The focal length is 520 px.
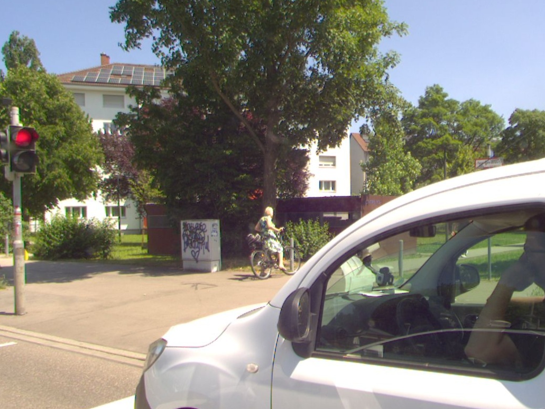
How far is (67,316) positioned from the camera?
28.6 ft

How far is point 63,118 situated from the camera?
103 feet

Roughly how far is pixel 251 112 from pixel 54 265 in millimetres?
7954

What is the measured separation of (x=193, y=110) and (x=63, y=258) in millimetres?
7402

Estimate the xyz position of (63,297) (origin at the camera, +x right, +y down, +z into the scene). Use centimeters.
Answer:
(-401, 175, 1053)

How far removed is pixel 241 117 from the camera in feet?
52.5

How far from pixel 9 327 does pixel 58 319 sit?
66 centimetres

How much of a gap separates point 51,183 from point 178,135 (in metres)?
16.6

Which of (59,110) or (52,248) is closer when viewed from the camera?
(52,248)

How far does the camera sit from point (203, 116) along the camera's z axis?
17.7 metres

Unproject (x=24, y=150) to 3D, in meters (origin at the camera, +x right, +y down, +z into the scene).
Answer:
(-4.03, -0.85, 9.05)

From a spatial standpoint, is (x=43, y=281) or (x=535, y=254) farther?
(x=43, y=281)

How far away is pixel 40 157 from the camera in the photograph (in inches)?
358

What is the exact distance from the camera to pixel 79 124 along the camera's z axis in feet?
105

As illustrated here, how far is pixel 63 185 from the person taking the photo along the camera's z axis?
3023 cm

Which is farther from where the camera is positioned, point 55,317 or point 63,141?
point 63,141

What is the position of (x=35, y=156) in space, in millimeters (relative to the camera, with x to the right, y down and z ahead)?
(-3842, -753, 9048)

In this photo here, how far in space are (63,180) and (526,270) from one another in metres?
30.9

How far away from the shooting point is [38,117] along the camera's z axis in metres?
30.2

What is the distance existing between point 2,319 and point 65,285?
3.52 metres

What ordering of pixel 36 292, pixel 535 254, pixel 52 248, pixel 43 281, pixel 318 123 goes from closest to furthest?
pixel 535 254, pixel 36 292, pixel 43 281, pixel 318 123, pixel 52 248

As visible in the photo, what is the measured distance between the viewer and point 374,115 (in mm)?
18553

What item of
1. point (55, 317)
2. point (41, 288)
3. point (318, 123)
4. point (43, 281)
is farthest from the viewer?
point (318, 123)
